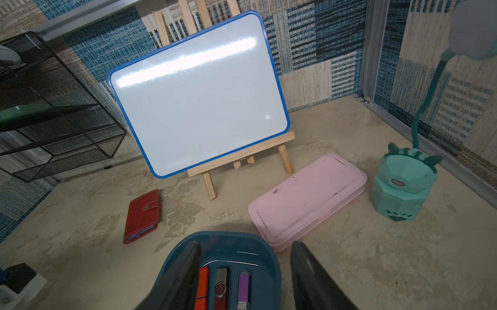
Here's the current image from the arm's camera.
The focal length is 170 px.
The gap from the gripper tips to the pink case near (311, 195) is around 9 in.
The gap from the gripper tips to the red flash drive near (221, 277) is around 8 in.
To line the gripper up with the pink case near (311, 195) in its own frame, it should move 4 in right and 4 in down.
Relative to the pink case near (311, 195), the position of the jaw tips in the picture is lower.
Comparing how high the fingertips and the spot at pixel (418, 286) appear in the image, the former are higher.
